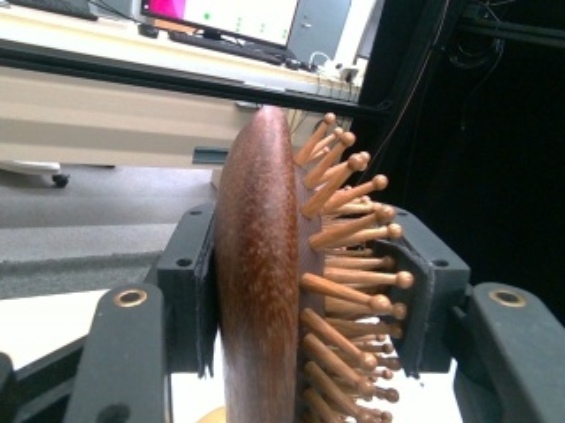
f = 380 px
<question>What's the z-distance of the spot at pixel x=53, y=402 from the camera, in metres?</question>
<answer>0.061 metres.</answer>
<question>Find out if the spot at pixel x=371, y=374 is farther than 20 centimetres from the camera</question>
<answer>No.</answer>
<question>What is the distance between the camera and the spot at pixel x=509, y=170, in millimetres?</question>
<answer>1205 millimetres.</answer>
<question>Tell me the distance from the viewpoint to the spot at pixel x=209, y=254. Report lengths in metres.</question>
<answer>0.088 metres.</answer>
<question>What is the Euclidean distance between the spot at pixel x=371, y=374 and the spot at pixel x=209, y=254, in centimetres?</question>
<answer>4.5 centimetres.</answer>
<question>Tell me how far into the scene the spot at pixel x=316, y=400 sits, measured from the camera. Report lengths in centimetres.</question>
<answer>8.7 centimetres.</answer>
